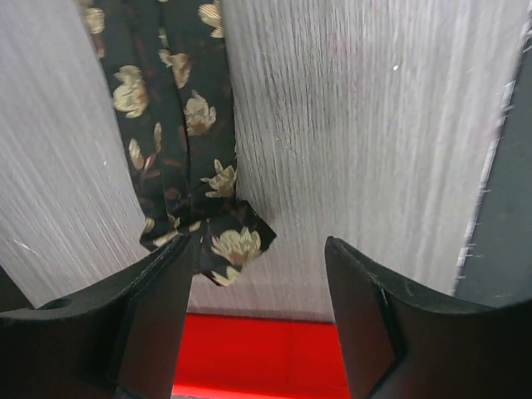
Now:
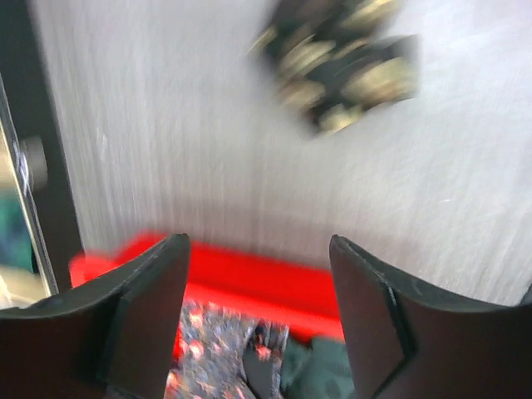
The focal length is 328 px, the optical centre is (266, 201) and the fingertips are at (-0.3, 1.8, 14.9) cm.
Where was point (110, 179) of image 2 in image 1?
[42, 268]
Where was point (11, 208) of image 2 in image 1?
out of view
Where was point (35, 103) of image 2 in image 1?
out of view
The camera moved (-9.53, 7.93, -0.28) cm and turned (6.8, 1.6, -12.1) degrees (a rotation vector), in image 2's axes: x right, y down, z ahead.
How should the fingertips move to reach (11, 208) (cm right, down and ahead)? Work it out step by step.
Same point in image 1: out of view, so can't triangulate
Depth by eye ~ 28.7 cm
Right of the camera ~ -22.7 cm
Down from the camera ~ 0.6 cm
Offset = (right, down, depth) - fingertips = (-22.7, 0.6, 28.7) - (-0.3, 1.8, 14.9) = (-22.4, -1.2, 13.8) cm
Between the fingers? no
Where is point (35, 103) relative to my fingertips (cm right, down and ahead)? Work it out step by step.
Same point in image 1: out of view, so can't triangulate
Depth by eye ~ 27.0 cm
Right of the camera ~ -19.4 cm
Down from the camera ~ -8.2 cm
Offset = (right, down, depth) - fingertips = (-19.4, -8.2, 27.0) - (-0.3, 1.8, 14.9) = (-19.1, -10.0, 12.1) cm
Between the fingers? no
